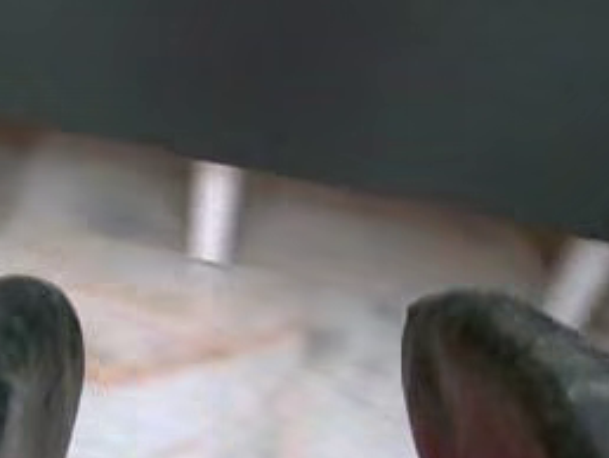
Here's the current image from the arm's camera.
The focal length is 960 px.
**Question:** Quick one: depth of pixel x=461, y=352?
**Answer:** 8.9 centimetres

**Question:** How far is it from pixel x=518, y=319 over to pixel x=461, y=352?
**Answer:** 0.6 centimetres

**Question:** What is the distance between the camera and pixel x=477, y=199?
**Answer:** 89.7 centimetres

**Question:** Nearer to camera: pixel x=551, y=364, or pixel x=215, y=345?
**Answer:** pixel x=551, y=364

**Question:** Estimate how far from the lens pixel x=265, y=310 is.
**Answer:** 106.9 centimetres

